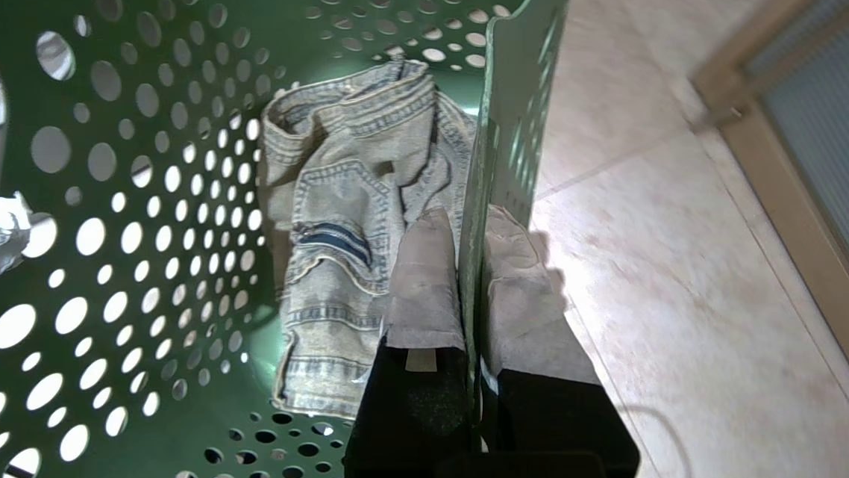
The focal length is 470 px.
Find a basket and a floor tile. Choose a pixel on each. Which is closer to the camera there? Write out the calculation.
Basket: at (112, 344), depth ≈ 23.2 cm
Floor tile: at (726, 385), depth ≈ 81.8 cm
Comparison: 23.2 < 81.8
Answer: basket
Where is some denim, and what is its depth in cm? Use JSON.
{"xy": [368, 135], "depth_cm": 37.6}
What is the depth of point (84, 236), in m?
0.21
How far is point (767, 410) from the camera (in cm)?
80.4
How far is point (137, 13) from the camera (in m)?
0.22
